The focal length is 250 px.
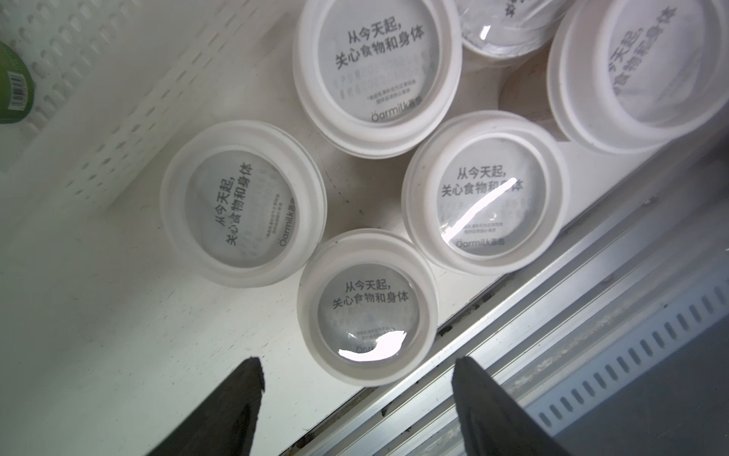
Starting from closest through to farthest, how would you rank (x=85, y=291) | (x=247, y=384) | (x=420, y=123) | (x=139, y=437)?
(x=247, y=384)
(x=420, y=123)
(x=85, y=291)
(x=139, y=437)

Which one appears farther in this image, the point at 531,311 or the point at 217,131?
the point at 531,311

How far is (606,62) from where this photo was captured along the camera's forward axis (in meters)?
0.099

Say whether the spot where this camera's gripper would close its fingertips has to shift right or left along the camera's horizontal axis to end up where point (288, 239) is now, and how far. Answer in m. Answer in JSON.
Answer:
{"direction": "left", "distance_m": 0.035}

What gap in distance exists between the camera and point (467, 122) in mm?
108

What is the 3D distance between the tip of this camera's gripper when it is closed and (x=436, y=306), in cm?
4.4

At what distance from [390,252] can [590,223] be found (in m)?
0.182

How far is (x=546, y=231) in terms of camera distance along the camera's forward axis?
112 mm

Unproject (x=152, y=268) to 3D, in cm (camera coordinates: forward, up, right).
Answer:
(19.3, -3.1, -15.7)

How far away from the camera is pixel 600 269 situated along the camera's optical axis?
0.201 meters

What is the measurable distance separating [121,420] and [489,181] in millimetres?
332

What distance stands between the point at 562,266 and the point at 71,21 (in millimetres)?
372

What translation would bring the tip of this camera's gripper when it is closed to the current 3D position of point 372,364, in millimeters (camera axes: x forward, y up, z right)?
(31, -15, 6)

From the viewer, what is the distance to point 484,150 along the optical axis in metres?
0.114

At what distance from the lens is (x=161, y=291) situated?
19.6cm

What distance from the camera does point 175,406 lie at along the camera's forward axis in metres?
0.216

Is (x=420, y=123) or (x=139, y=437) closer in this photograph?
(x=420, y=123)

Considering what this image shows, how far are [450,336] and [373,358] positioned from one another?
0.354ft

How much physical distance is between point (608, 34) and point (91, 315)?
13.77 inches

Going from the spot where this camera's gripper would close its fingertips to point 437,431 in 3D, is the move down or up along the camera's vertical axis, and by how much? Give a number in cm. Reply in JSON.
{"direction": "down", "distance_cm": 12.0}

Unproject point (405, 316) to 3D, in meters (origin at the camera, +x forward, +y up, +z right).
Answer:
(0.126, -0.042, 0.023)

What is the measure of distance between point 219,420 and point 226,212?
0.080 m

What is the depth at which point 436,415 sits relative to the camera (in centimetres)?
22.2

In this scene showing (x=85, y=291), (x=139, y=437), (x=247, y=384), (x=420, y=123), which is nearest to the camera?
(x=247, y=384)

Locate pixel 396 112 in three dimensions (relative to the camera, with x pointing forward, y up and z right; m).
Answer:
(0.111, 0.046, 0.016)

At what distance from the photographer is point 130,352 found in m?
0.206

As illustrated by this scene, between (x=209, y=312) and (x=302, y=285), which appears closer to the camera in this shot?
(x=302, y=285)
